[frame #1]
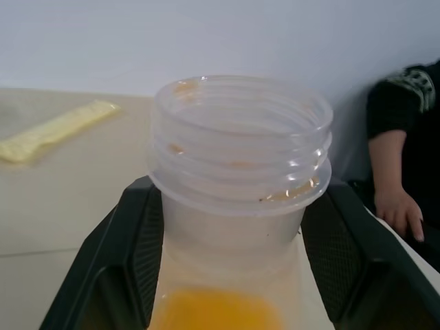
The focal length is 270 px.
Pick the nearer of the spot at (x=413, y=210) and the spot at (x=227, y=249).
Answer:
Closer: the spot at (x=227, y=249)
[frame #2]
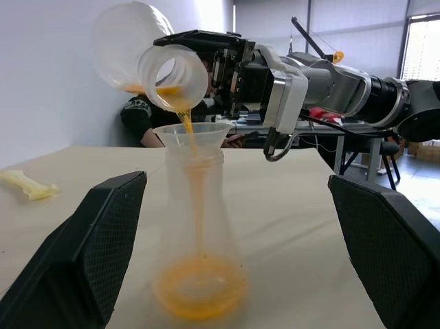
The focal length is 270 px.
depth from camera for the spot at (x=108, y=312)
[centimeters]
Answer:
Its depth is about 7 cm.
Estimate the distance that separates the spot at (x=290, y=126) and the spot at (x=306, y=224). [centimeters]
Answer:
The distance is about 19 cm.
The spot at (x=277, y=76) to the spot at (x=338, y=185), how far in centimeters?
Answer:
Close to 14 cm.
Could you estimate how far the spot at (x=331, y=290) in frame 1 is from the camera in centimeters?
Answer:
About 7 cm from the camera.
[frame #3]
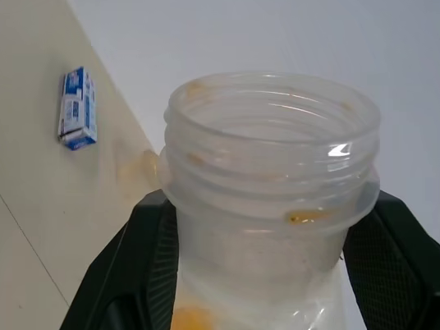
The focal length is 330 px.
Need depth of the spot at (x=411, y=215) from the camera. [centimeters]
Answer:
Roughly 7 cm.
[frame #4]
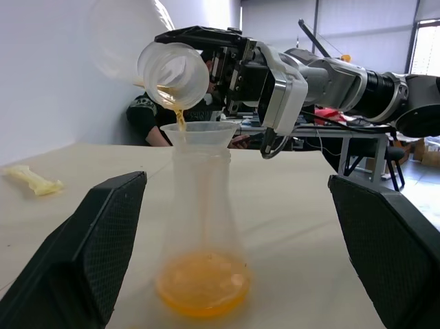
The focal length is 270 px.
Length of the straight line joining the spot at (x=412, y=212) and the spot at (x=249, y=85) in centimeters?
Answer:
Looks like 19 cm.
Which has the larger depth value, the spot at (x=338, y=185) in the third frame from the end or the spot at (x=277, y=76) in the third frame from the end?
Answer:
The spot at (x=277, y=76) in the third frame from the end is the more distant one.
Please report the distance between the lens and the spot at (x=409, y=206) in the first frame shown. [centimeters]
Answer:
Around 61 cm.
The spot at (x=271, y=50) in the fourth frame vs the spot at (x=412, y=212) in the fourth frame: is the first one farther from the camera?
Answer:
Yes
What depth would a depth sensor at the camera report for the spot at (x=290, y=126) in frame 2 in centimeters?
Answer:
Looks like 24 cm.
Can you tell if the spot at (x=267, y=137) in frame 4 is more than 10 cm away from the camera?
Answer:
Yes
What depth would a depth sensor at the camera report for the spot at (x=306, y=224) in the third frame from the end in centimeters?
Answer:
37 cm, roughly.
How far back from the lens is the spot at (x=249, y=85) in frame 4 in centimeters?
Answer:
Approximately 23 cm.
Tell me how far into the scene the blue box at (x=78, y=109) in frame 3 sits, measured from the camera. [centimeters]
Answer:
Its depth is about 44 cm.
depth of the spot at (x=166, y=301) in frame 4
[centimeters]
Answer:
Around 22 cm.
